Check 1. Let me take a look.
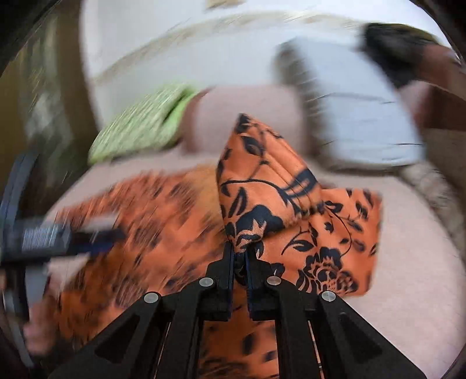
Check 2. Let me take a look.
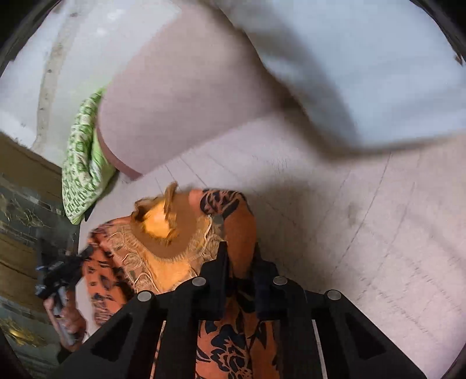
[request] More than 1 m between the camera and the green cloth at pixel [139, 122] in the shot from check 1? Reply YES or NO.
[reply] NO
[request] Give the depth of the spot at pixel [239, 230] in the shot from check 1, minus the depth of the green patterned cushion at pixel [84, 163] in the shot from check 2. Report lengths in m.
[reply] -0.260 m
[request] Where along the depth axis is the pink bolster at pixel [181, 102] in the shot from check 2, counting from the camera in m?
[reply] Approximately 0.243 m
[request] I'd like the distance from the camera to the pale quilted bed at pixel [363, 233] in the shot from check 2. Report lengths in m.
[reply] Approximately 0.123 m
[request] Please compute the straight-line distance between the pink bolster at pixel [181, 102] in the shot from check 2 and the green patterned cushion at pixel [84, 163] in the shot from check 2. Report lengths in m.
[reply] Approximately 0.387 m
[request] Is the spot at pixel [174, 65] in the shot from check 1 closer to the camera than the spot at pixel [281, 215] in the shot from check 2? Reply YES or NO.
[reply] NO
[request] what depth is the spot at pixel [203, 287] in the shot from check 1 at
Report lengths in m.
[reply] Approximately 0.076 m
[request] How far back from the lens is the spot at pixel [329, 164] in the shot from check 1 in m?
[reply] Approximately 0.438 m
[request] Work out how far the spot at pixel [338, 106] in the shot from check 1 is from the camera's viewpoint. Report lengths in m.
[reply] Approximately 0.410 m
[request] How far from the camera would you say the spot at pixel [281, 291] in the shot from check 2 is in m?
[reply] Approximately 0.072 m
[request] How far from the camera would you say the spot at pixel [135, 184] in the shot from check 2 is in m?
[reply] Approximately 0.384 m
